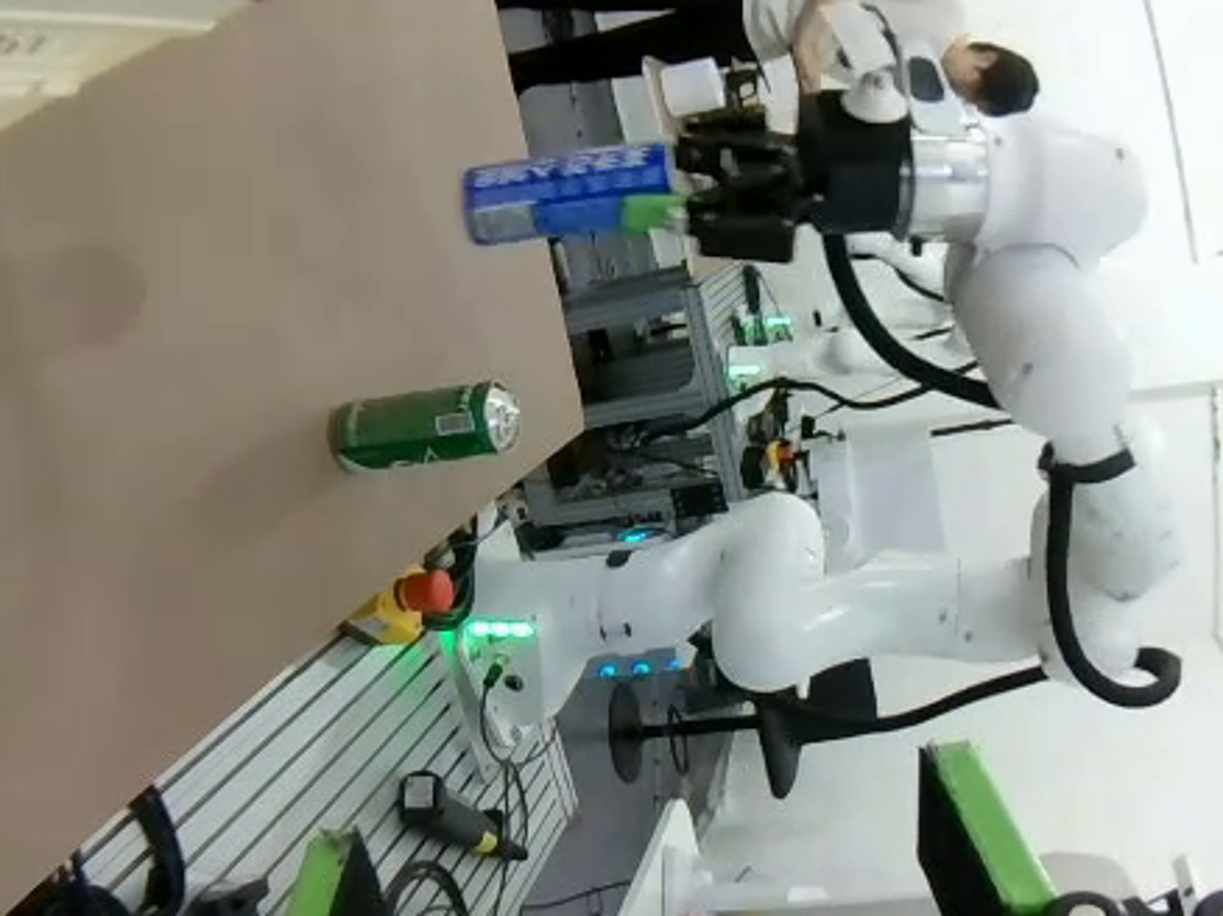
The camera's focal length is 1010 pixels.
- Let's figure out how wide the green can located at <462, 420> is. Use cm.
- roughly 4.9 centimeters
- Could you estimate how far the blue can located at <543, 196> is from the camera, in cm?
- It's 59.4 centimeters away.
- length the blue can located at <543, 196> please
Use cm.
- That's around 12.8 centimeters.
